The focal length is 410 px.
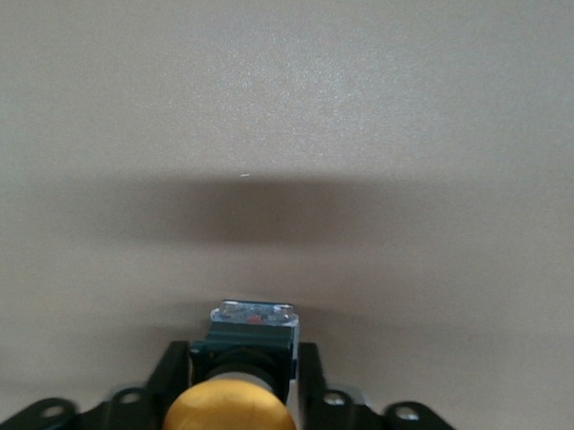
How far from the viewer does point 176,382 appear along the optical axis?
0.138 meters

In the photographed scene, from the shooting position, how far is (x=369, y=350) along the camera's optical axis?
18.5 cm

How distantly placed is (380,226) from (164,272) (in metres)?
0.098

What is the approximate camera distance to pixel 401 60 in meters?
0.169

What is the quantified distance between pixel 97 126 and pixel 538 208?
0.631 ft

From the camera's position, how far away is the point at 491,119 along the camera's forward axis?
172 millimetres

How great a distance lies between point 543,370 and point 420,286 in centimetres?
6.9

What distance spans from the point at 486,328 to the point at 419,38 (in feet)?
0.421

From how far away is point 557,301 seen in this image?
0.181 m

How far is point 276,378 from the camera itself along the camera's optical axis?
0.140 metres

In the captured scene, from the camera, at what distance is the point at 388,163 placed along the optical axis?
175 mm

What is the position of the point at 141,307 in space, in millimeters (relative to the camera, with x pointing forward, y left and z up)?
(184, 66, -42)

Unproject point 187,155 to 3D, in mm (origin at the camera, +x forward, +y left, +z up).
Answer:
(175, 43, 26)

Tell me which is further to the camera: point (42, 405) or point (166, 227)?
point (166, 227)

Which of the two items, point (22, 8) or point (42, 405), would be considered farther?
point (22, 8)

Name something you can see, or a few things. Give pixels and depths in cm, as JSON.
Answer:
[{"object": "yellow-orange cap", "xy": [230, 428], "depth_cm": 10.8}]

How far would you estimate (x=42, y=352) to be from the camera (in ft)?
0.614
